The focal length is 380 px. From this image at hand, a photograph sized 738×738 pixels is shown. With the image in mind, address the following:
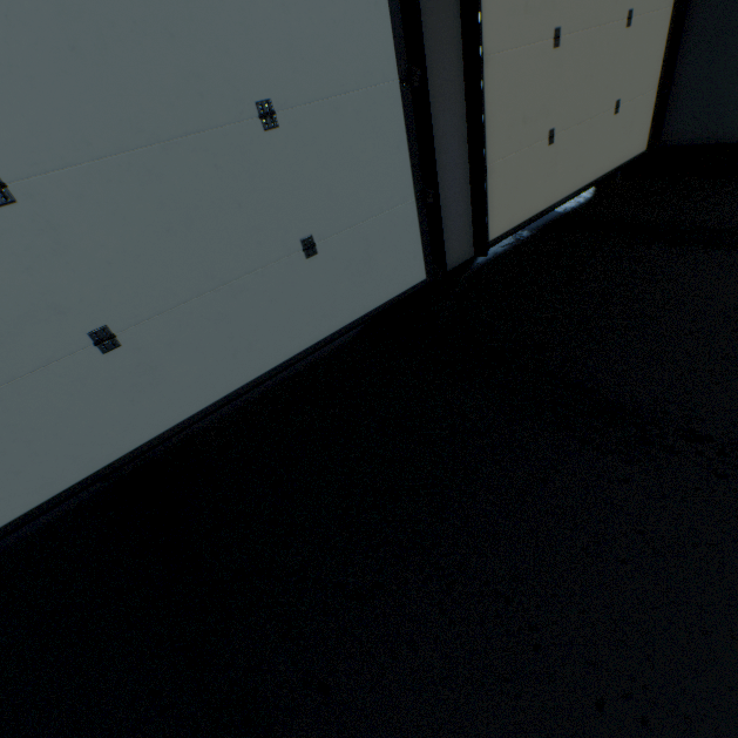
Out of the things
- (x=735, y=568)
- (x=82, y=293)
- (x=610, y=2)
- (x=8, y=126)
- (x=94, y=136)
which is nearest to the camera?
(x=735, y=568)

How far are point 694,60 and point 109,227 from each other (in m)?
4.59

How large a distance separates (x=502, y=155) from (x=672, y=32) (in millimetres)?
2261

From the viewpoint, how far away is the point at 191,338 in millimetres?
1557

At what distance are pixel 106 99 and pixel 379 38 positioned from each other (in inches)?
43.9

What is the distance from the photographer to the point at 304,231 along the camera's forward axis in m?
1.69

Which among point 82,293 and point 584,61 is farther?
point 584,61

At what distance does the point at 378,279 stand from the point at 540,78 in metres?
1.62

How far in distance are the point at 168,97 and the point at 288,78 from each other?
0.46 meters

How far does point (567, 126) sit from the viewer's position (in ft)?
8.48

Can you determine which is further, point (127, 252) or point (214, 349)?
point (214, 349)

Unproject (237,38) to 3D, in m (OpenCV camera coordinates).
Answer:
(-0.45, -1.14, 1.29)

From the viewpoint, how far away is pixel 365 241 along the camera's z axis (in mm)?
1908

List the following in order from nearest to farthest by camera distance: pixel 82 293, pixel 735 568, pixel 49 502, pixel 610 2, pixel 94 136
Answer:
pixel 735 568 → pixel 94 136 → pixel 82 293 → pixel 49 502 → pixel 610 2

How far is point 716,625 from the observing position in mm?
774

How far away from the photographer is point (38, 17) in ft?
3.31

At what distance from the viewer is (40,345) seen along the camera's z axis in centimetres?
126

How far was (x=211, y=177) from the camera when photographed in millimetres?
1391

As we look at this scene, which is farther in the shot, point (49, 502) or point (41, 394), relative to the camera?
point (49, 502)

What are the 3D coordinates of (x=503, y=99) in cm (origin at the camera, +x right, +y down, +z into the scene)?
(77, -155, 214)

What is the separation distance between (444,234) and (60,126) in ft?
5.88

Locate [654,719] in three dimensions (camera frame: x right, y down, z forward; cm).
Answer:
(52, 64, 69)

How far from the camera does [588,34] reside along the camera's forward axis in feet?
7.81
